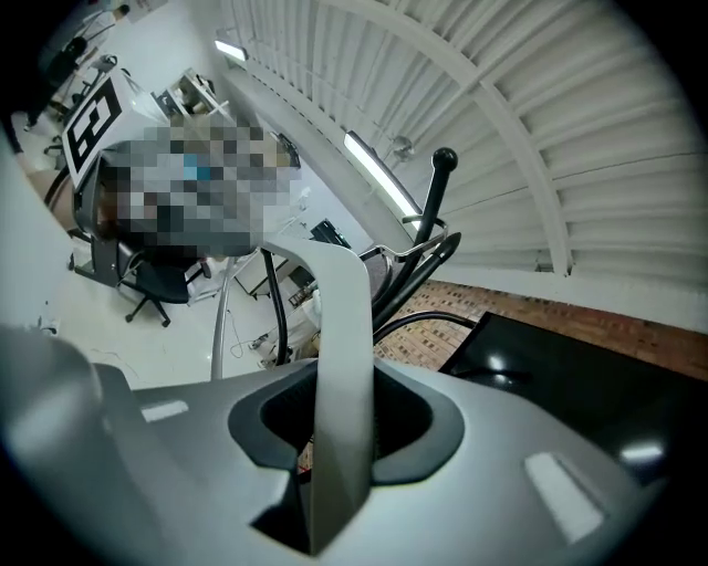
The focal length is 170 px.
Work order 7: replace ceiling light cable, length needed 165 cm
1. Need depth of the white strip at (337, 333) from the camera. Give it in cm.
9
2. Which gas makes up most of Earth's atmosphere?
Nitrogen
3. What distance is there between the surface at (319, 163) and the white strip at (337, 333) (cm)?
264
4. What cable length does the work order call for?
The work order calls for 165 cm of cable.
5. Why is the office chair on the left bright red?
It isn't red, it's black.
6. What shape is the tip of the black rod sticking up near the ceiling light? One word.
Round
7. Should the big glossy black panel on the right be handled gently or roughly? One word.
Gently
